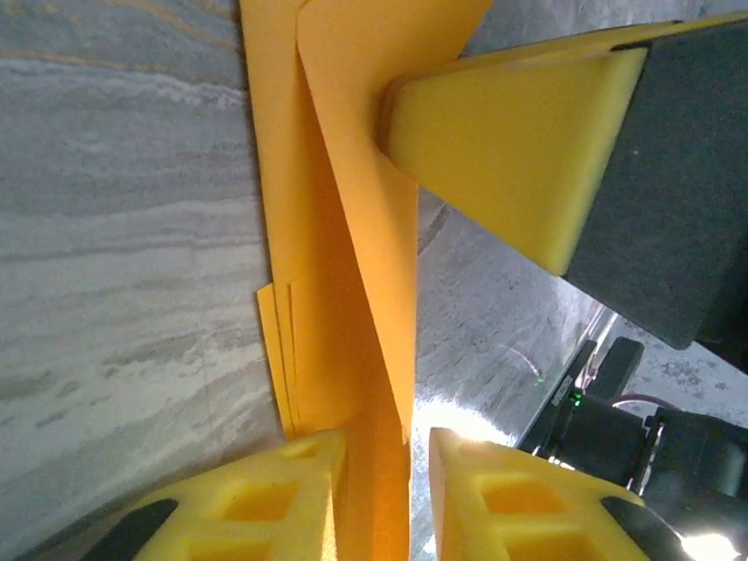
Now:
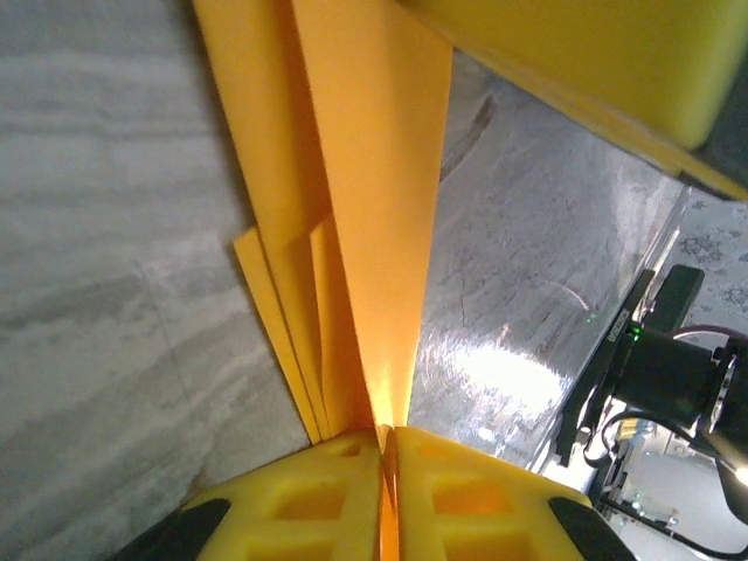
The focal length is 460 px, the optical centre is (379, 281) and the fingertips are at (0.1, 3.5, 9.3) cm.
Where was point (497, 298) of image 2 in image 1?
[446, 360]
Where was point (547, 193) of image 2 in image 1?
[492, 275]
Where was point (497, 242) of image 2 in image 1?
[447, 314]
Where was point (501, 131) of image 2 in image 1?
[453, 230]
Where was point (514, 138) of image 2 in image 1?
[464, 234]
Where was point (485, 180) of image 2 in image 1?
[439, 267]
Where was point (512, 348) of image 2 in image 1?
[459, 404]
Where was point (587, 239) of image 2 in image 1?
[528, 312]
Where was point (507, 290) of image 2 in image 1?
[455, 354]
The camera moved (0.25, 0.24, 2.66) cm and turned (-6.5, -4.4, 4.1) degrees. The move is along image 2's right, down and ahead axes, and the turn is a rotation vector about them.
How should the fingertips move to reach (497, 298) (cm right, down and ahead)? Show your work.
Same point in image 1: (446, 360)
Lens distortion: small
Corrected for the turn = (446, 360) rotated by (6.5, 4.4, -4.1) degrees = (485, 302)
Shift in x = 485 − 497 = -12 px
Pixels from centre = 485 − 379 = 106 px
Depth = (focal length × move right − pixels from centre × move ahead) ÷ shift = (460 × 0.25 − 106 × 2.66) ÷ (-12) = (115 − 281.96) ÷ (-12) = -166.96 ÷ (-12) = 13.9 cm
Right of the camera = (x − centre x) × depth ÷ focal length = (497 − 379) × 13.9 ÷ 460 = 3.6 cm
Down from the camera = (y − centre y) × depth ÷ focal length = (298 − 281) × 13.9 ÷ 460 = 0.5 cm
From the fingertips = (right, down, depth) − fingertips = (3.6, 0.5, 13.9) − (0.1, 3.5, 9.3) = (3.5, -3.0, 4.6) cm
Between the fingers? no
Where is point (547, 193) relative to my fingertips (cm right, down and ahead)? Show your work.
Same point in image 1: (492, 275)
Lens distortion: small, but the point shifts too little to triangulate reliably
Depth ≈ 14.2 cm
Right of the camera = (x − centre x) × depth ÷ focal length = (547 − 379) × 14.2 ÷ 460 = 5.2 cm
Down from the camera = (y − centre y) × depth ÷ focal length = (193 − 281) × 14.2 ÷ 460 = -2.7 cm
From the fingertips = (right, down, depth) − fingertips = (5.2, -2.7, 14.2) − (0.1, 3.5, 9.3) = (5.1, -6.2, 4.9) cm
Between the fingers? no
